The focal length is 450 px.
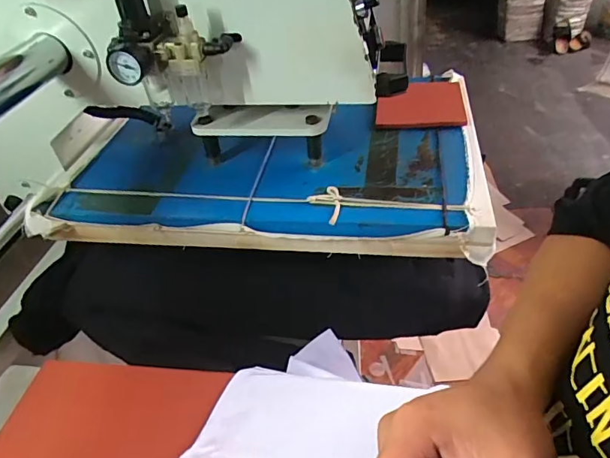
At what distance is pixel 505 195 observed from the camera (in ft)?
6.83

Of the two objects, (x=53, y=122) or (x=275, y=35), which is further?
(x=53, y=122)

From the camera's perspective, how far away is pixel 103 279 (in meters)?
0.67

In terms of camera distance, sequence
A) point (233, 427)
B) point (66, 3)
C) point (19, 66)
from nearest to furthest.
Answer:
point (233, 427), point (66, 3), point (19, 66)

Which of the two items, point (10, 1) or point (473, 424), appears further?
point (10, 1)

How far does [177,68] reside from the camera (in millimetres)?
519

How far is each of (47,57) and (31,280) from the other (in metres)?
0.42

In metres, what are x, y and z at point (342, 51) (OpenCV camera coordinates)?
(0.044, -0.208, 0.525)

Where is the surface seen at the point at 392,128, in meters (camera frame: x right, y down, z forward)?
(0.134, -0.152, 0.680)

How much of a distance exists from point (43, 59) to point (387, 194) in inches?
18.64

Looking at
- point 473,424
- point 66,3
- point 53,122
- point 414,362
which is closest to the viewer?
point 473,424

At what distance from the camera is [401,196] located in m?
0.57

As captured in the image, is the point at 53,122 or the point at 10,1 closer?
the point at 10,1

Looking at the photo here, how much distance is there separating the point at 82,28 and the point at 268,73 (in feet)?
0.77

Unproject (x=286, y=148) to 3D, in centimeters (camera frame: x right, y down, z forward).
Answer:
(-2.4, -11.0, 61.6)

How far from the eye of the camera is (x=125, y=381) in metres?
0.54

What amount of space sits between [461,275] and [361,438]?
0.844ft

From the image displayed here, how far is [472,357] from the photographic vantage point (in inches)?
53.01

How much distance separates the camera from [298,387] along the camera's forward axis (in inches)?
20.51

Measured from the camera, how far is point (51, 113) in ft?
2.12

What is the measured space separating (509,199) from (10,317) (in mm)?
1954

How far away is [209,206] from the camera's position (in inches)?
23.44

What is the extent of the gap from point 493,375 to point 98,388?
450 mm
